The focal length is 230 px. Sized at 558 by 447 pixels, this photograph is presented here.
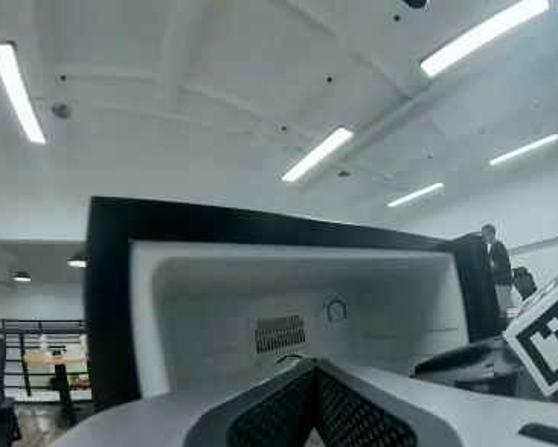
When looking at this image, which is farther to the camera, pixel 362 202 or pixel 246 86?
pixel 362 202

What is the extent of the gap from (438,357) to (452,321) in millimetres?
92

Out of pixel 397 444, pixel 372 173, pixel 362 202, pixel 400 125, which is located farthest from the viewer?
pixel 362 202

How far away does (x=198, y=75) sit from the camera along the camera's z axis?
99.90 inches

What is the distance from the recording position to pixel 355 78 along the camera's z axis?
2.593 m

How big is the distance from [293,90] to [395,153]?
2178 mm

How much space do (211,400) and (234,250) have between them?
0.077m

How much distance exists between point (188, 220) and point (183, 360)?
0.235 metres

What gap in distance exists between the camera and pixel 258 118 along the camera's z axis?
324.9 centimetres

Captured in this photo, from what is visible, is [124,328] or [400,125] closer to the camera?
[124,328]

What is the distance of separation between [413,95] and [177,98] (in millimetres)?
3127

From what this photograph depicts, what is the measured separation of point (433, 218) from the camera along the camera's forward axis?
4.660 metres

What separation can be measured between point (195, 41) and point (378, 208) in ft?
16.704

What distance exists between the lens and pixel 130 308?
0.304 feet

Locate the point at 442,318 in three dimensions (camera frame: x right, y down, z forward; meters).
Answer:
(0.245, 0.141, 0.276)

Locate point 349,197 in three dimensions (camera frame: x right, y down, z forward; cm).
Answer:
(166.7, -63.5, 529.5)

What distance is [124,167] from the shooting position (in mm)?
3175

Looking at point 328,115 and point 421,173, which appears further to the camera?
point 421,173

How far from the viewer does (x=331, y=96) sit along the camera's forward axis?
9.508ft

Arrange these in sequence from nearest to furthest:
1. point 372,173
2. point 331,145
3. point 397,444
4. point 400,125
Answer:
point 397,444 < point 331,145 < point 400,125 < point 372,173

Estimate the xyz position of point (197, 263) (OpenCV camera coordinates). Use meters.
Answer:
(-0.046, 0.022, 0.127)

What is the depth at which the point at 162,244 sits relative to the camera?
0.365 ft

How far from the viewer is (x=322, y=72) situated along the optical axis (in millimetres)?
2552
